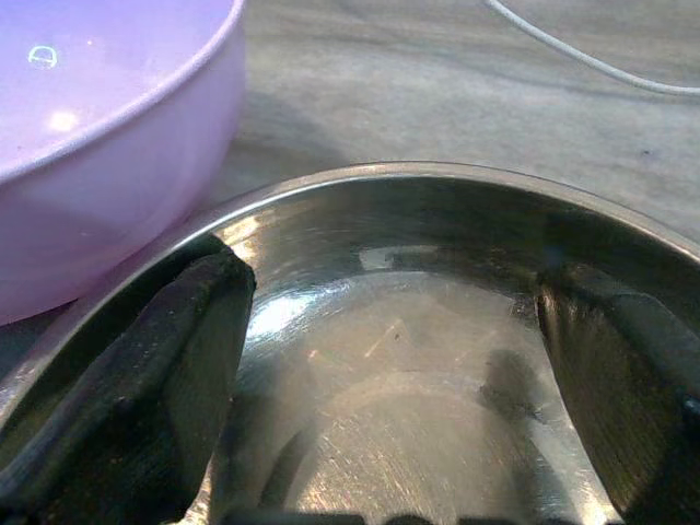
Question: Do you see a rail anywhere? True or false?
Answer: false

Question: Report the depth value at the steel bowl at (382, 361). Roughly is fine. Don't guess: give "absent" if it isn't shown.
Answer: 11 centimeters

